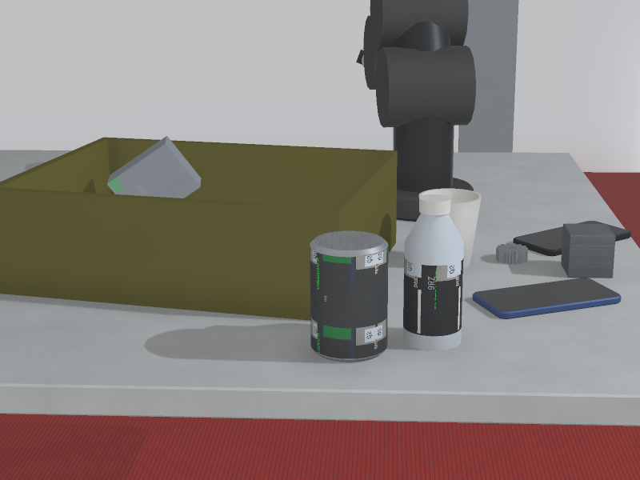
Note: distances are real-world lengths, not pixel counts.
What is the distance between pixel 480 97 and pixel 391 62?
6.740 ft

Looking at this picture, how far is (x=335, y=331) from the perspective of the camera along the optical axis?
1043 mm

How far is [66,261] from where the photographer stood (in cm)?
121.8

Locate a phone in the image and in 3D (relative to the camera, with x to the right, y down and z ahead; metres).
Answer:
(546, 298), at (0.242, 0.062, 1.199)

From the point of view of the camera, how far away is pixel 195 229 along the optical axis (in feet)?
3.83

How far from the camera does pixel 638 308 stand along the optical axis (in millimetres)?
1190

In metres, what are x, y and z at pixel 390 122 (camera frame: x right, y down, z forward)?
(0.095, -0.160, 1.516)

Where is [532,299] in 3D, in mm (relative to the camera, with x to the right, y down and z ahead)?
(227, 64, 1194)

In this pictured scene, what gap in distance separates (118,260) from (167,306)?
7.2cm

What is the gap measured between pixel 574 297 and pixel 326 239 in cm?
31.0

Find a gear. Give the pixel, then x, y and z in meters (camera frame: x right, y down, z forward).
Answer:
(511, 254), at (0.229, 0.017, 1.338)

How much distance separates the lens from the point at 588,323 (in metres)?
1.15

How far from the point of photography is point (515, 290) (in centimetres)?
122.5

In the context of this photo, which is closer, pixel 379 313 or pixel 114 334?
pixel 379 313

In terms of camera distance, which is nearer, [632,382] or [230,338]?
[632,382]

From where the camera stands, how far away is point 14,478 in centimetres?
262.0

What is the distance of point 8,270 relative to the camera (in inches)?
48.84

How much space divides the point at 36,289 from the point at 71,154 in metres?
0.22

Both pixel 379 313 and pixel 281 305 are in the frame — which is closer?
pixel 379 313
